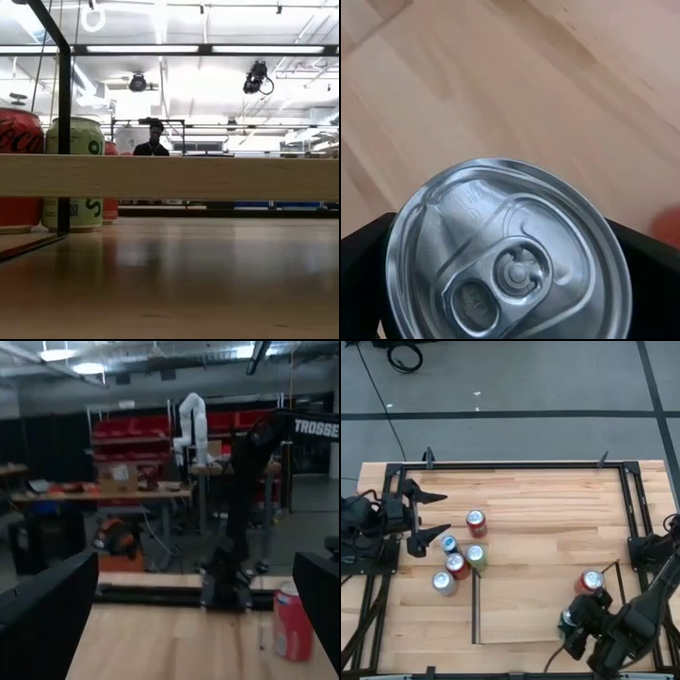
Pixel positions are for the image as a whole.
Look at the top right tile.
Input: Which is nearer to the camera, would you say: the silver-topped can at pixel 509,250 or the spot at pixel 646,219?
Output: silver-topped can at pixel 509,250
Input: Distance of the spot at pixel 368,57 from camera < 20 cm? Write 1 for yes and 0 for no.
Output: 0
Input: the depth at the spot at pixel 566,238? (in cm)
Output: 7.3
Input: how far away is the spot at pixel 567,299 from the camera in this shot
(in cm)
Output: 6.8
